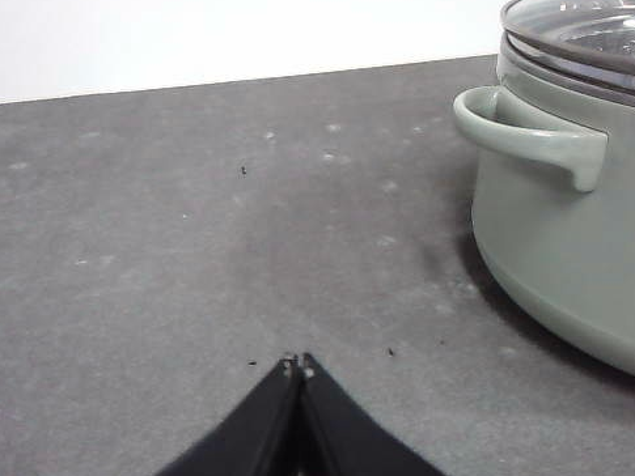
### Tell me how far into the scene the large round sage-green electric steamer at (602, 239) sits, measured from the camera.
About 24.5 centimeters.

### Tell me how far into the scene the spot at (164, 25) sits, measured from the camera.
About 72.0 centimeters.

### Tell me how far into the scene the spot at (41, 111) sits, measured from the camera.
About 70.1 centimeters.

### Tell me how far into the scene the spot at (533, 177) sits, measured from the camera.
About 26.3 centimeters.

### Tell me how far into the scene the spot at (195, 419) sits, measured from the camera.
About 27.6 centimeters.

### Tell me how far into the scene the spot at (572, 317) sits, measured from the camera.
About 27.0 centimeters.

